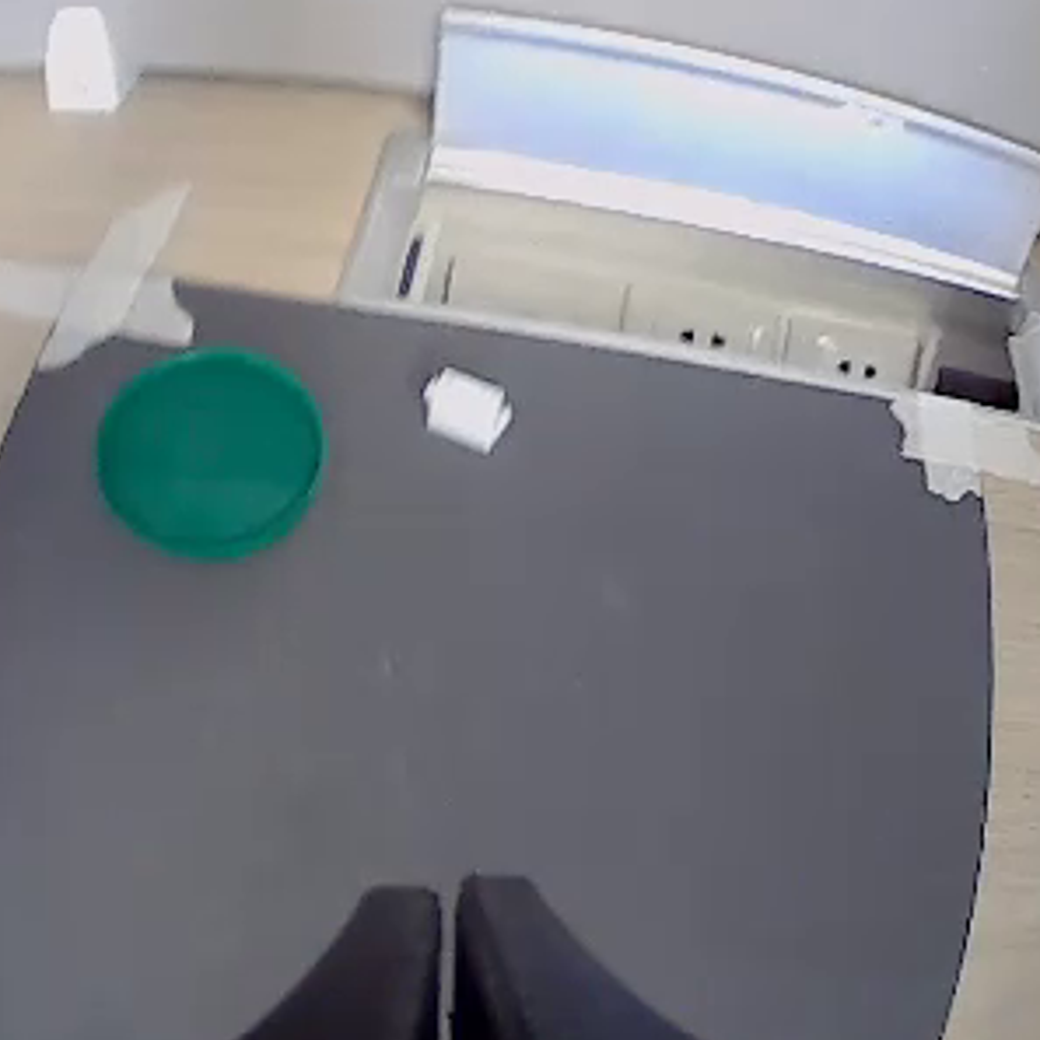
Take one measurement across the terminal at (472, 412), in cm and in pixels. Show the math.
Physical span: about 3.1 cm
Edges: (426, 395), (508, 426)
Span in the image = sqrt((508 - 426)^2 + (426 - 395)^2) = 88 px
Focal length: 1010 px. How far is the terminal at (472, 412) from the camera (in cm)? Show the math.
Depth = focal length * physical span / span in the image = 1010 * 3.1 / 88 = 35.6 cm
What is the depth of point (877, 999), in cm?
23.7
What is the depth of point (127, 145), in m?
0.450
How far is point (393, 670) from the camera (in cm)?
30.8
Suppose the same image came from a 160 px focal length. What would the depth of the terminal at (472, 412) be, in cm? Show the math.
Depth = focal length * physical span / span in the image = 160 * 3.1 / 88 = 5.6 cm
